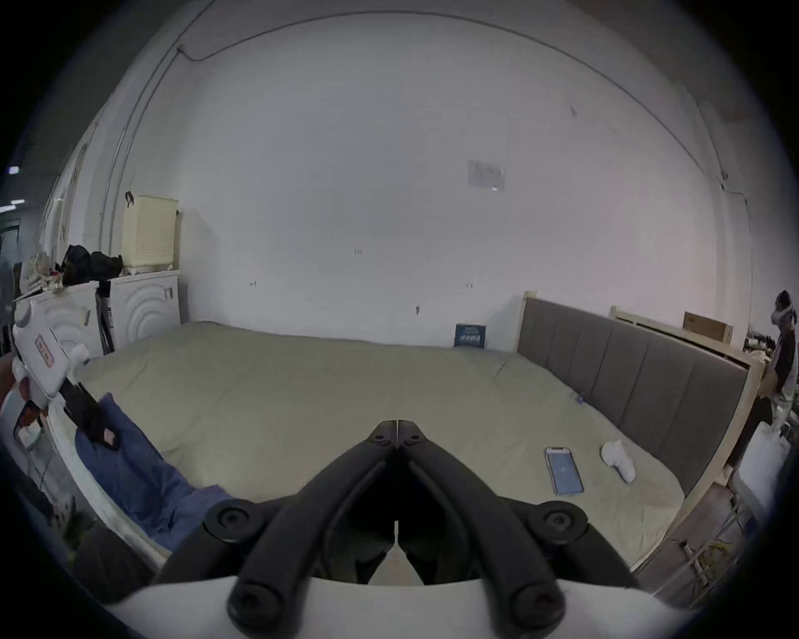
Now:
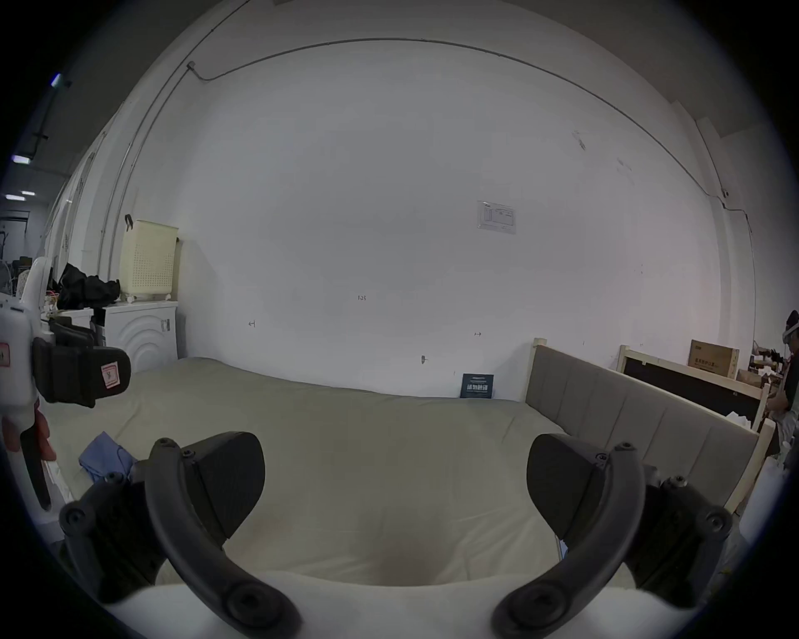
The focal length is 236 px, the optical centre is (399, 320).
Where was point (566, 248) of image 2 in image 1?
[556, 208]
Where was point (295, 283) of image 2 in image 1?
[294, 241]
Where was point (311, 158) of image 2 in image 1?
[307, 126]
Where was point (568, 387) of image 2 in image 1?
[556, 333]
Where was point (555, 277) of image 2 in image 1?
[545, 235]
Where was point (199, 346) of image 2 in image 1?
[201, 310]
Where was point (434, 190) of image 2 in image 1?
[425, 151]
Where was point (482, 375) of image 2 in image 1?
[474, 326]
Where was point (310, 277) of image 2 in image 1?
[308, 235]
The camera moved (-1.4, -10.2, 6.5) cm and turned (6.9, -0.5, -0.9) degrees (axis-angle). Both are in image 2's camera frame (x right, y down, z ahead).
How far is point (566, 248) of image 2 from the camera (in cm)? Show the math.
Match in image 1: (556, 208)
Lens distortion: too large to triangulate
Depth ≈ 112.4 cm
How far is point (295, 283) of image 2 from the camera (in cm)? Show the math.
Match in image 1: (294, 241)
Lens distortion: too large to triangulate
Depth ≈ 116.3 cm
